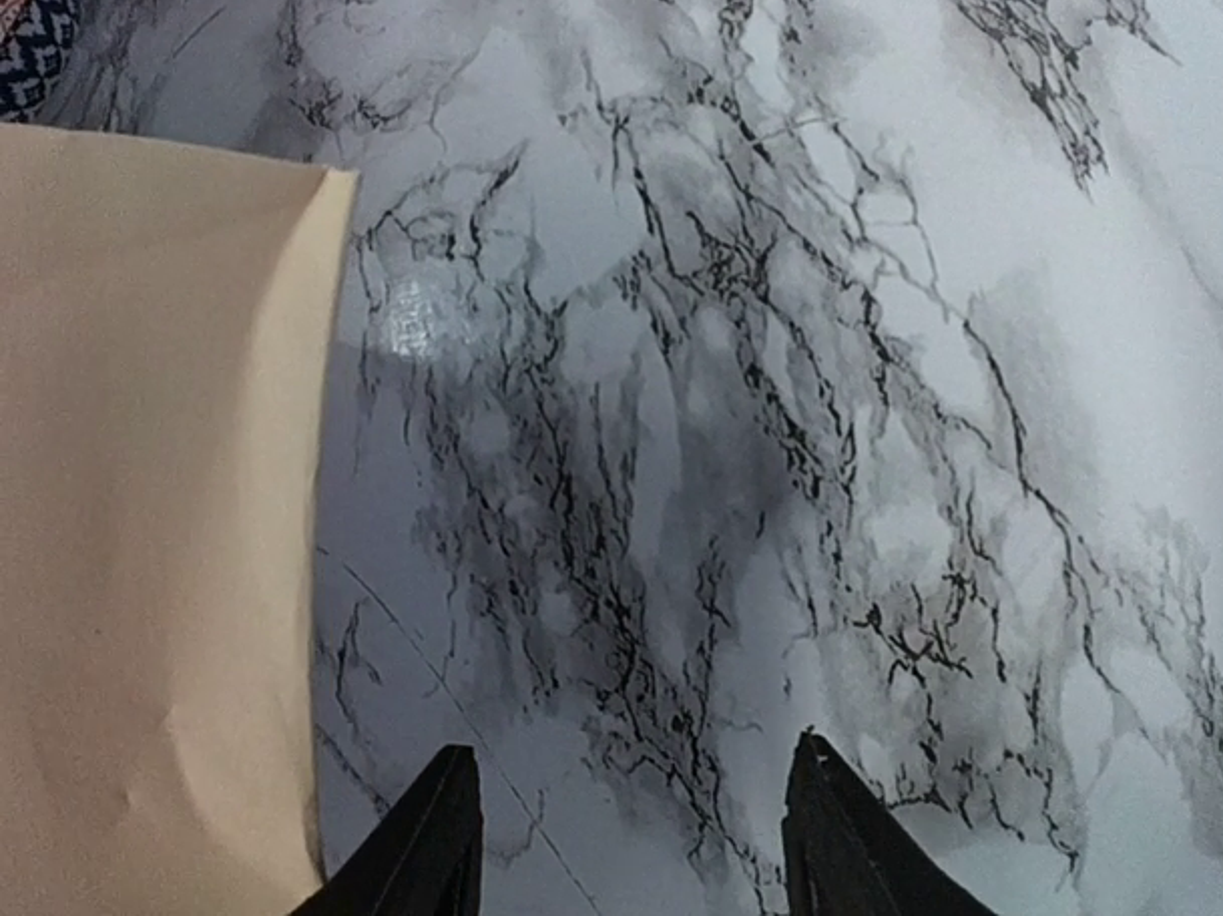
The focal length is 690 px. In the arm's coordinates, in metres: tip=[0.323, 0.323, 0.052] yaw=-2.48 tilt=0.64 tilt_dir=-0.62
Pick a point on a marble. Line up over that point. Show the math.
Marble: at (810, 364)
Spot straight below the gripper: (673, 714)
Offset right in the image ≈ 0.029 m
Offset up in the image ≈ 0.070 m
Image right, in the arm's axes = (cos(yaw), sin(yaw)) = (cos(-2.48), sin(-2.48)) = (-0.789, -0.614)
Image up, in the arm's axes = (-sin(yaw), cos(yaw)) = (0.614, -0.789)
Move = offset right × image right + offset up × image up = 0.029 × (-0.789, -0.614) + 0.070 × (0.614, -0.789) = (0.020, -0.073) m
Goal = tip + move = (0.323, 0.323) + (0.020, -0.073) = (0.343, 0.250) m
Length of the move = √(0.020² + (-0.073)²) = 0.076 m
Lined up to begin with (within 0.02 m)? 0.076 ≥ 0.02, so no
